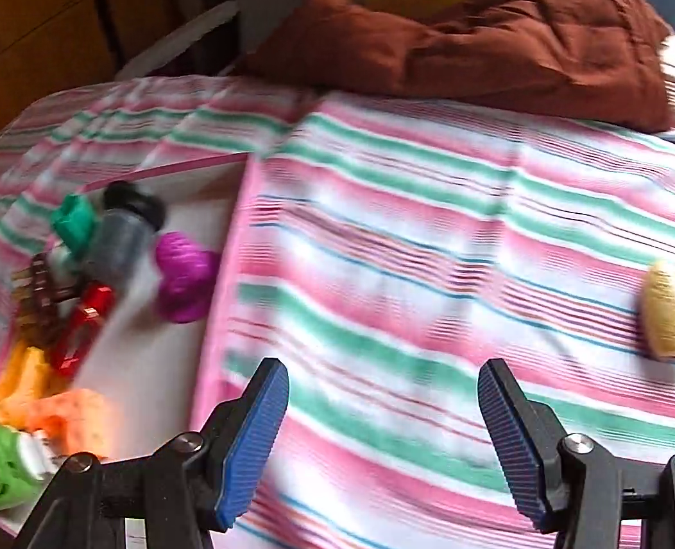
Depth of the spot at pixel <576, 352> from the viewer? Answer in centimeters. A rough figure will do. 20 centimeters.
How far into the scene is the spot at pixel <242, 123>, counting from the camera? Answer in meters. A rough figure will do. 0.39 meters.
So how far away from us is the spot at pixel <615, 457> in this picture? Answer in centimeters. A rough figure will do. 6 centimeters.
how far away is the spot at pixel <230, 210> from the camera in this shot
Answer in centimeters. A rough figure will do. 30 centimeters.
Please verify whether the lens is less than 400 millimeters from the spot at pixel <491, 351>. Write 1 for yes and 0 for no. 1
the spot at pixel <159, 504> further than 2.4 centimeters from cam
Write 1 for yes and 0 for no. 1
